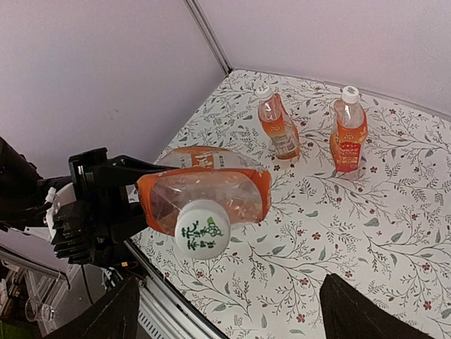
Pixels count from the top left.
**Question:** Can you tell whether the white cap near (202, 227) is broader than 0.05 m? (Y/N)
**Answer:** N

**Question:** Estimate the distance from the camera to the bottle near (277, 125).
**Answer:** approximately 0.473 m

